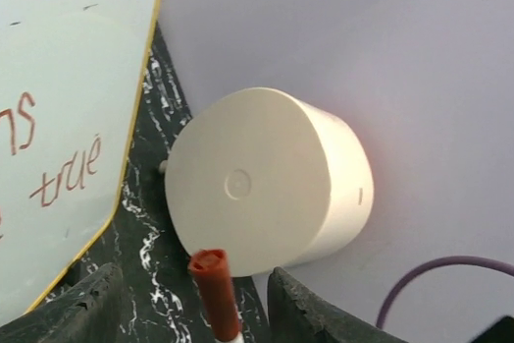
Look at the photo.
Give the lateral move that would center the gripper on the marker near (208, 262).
right 0.5 cm

